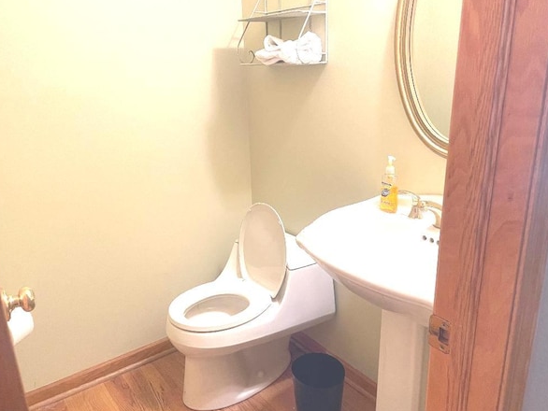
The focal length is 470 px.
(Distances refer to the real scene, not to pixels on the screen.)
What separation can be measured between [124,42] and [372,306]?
4.58 ft

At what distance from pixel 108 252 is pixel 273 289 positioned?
0.71 meters

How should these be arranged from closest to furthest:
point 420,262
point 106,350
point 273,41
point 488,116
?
point 488,116, point 420,262, point 273,41, point 106,350

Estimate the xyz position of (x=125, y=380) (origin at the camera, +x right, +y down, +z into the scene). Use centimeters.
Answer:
(-65, 77, 207)

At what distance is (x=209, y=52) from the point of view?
2023 mm

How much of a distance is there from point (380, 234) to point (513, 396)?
0.83 meters

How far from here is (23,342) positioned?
1.83 m

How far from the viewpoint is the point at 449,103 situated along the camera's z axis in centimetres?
141

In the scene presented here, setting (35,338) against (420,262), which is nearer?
(420,262)

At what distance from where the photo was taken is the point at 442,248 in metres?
0.65

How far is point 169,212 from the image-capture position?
2078mm

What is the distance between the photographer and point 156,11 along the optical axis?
185 centimetres

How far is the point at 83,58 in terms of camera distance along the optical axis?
1.74 meters

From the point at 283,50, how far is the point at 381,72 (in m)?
0.35

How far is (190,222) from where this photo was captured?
215 centimetres

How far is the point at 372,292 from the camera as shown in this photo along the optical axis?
1.10 m

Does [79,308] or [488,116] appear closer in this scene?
[488,116]

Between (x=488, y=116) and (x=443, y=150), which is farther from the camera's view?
(x=443, y=150)

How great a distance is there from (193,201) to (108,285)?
1.68 feet

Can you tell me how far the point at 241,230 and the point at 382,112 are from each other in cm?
84

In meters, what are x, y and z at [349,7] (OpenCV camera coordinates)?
(0.26, -0.69, 1.61)

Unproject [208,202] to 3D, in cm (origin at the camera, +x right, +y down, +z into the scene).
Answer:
(-31, -2, 218)

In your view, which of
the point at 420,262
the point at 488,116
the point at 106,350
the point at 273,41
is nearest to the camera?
the point at 488,116
